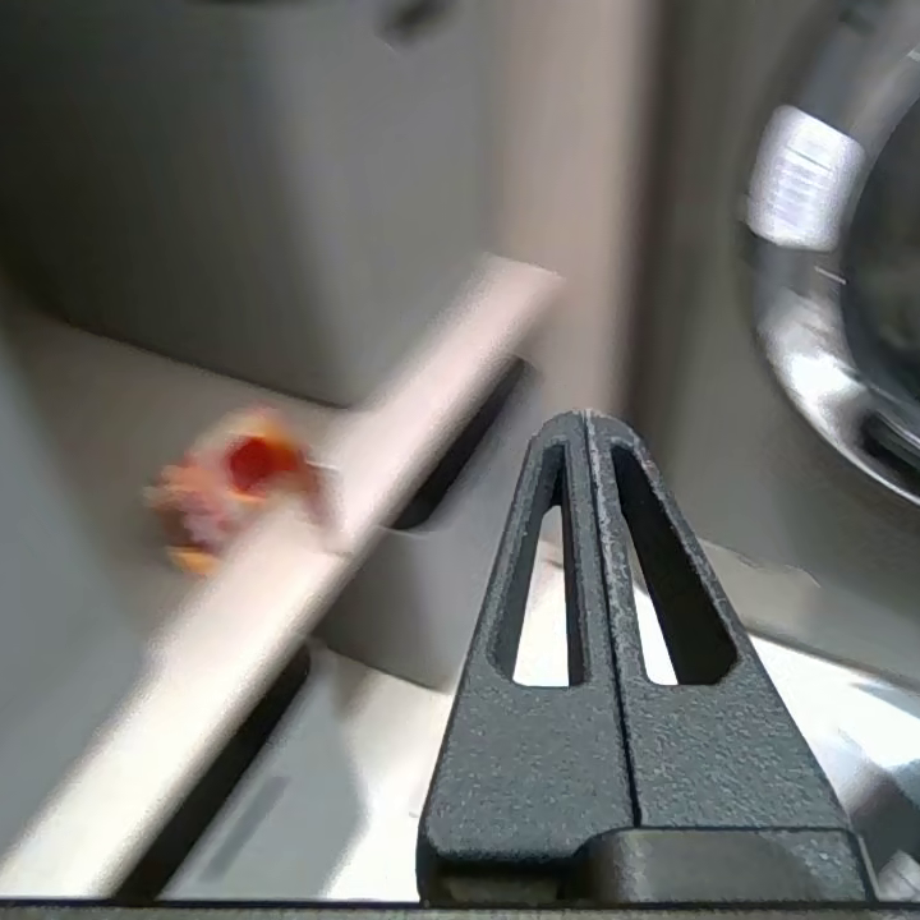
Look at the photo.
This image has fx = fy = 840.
Width-wise, the white label @ [809, 157] comes in at 6.8 cm.
The distance from the camera to the white label @ [809, 157] is 60.4 cm.
